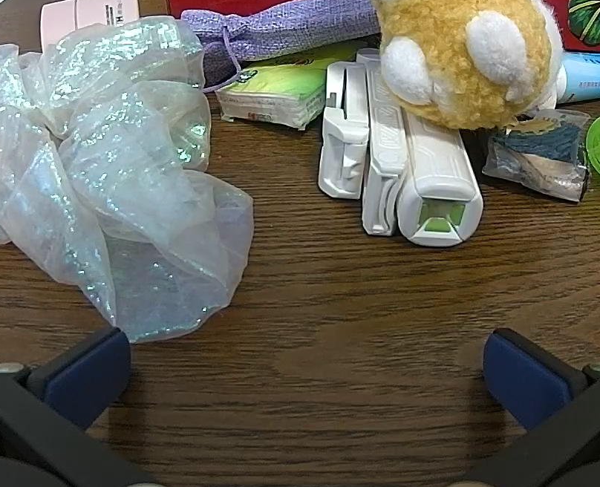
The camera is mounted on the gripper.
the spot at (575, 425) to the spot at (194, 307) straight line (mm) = 107
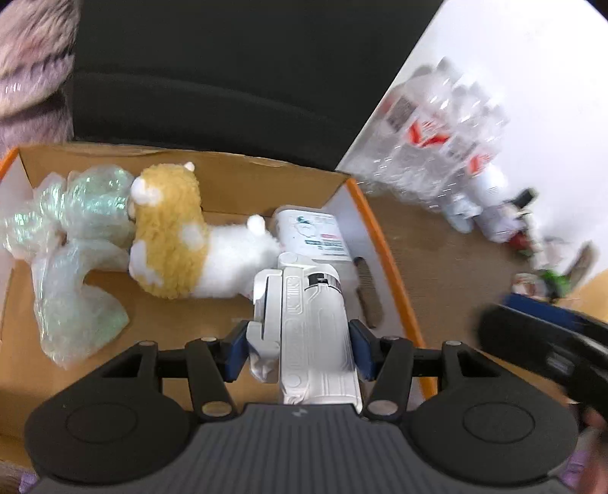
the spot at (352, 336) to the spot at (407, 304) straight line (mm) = 93
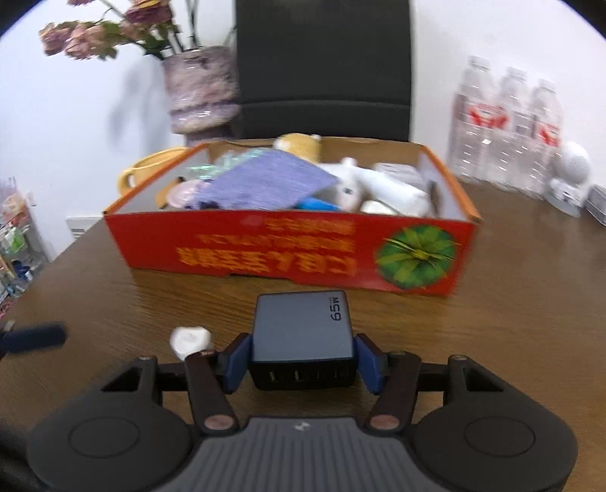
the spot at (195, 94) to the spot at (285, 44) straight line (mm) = 164
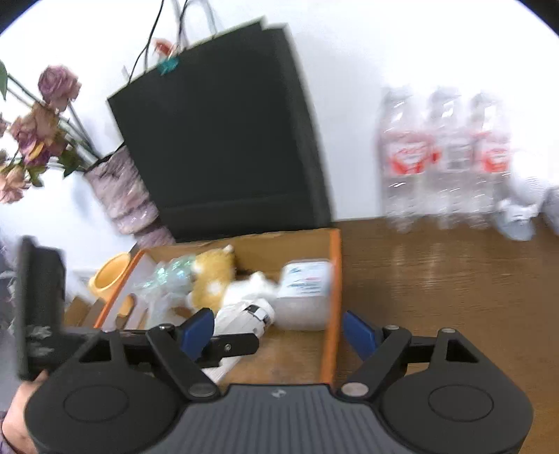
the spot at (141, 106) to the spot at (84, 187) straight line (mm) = 474
